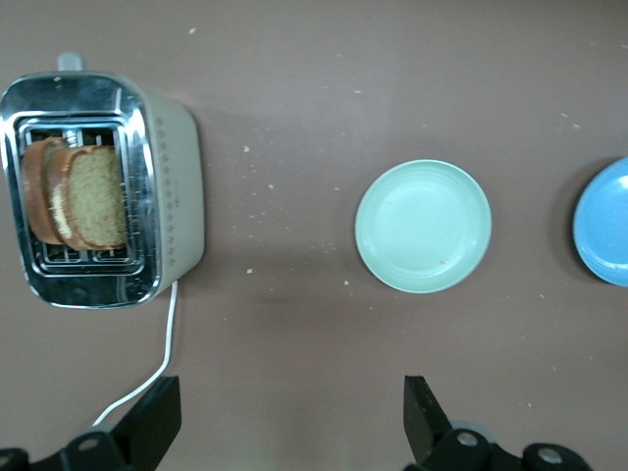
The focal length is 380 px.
Suppose a hand presses on the camera-view left side of the toaster and shoves it sideways; will the toaster go toward the gripper or away from the gripper? -> toward the gripper
If the gripper moved right, as seen from its wrist camera, would that carry it toward the toaster? -> no
